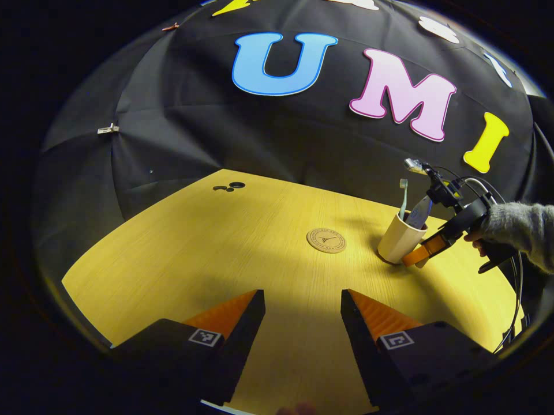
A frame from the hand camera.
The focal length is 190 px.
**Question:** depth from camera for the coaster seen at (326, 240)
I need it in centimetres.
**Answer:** Roughly 39.1 centimetres

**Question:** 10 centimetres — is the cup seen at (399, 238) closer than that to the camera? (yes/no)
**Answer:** No

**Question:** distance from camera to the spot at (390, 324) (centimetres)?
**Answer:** Roughly 7.4 centimetres

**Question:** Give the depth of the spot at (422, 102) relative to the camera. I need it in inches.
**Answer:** Roughly 14.3 inches

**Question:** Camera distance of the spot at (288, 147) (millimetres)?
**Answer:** Roughly 605 millimetres

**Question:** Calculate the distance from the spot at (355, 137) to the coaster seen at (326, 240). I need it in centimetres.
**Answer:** Roughly 38.8 centimetres

